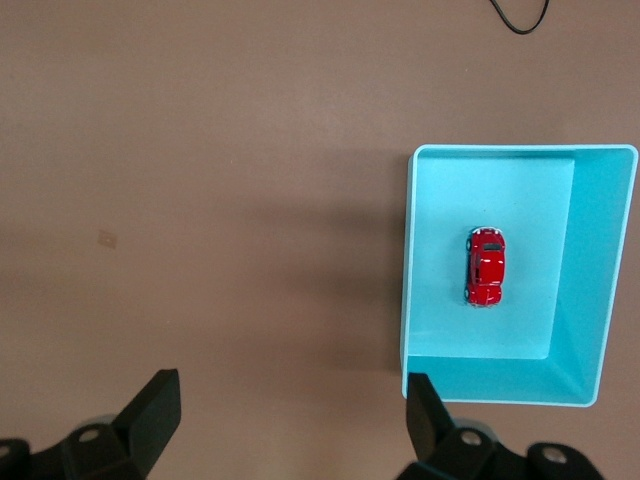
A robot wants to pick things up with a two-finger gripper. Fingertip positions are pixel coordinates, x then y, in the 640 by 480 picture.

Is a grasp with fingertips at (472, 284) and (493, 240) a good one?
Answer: No

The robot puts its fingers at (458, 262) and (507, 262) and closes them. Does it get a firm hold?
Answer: Yes

